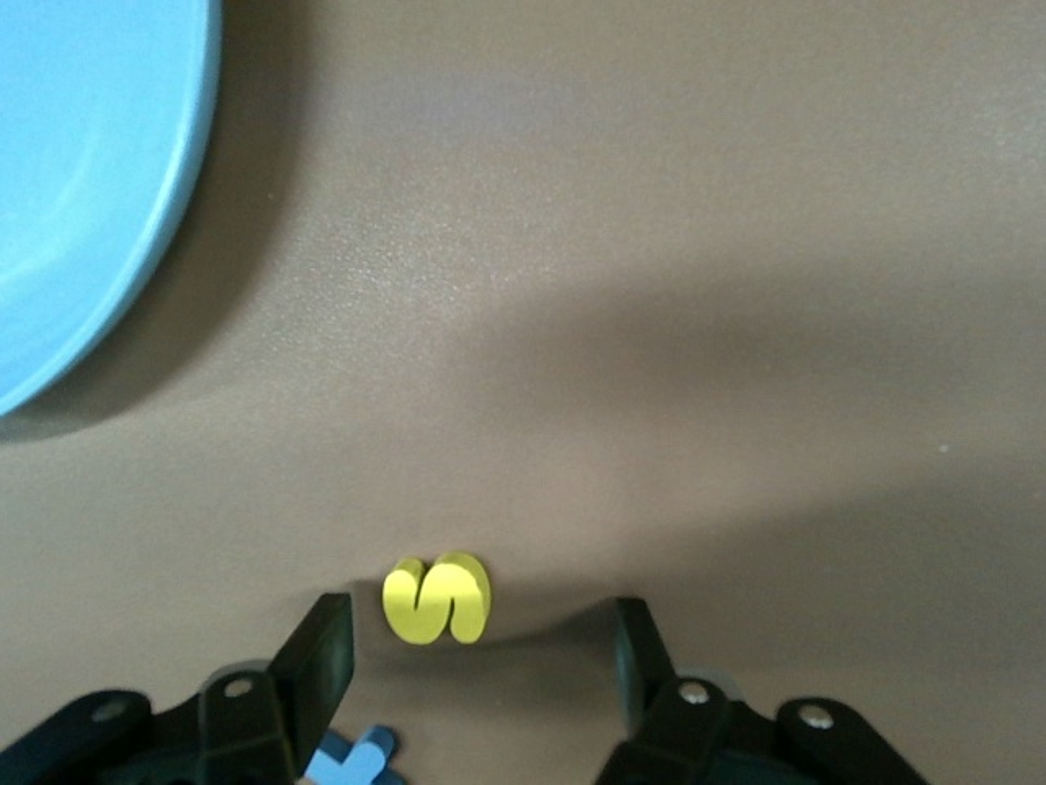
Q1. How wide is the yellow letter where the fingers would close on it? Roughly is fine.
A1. It measures about 2 cm.

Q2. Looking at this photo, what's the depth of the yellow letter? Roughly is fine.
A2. About 15 cm.

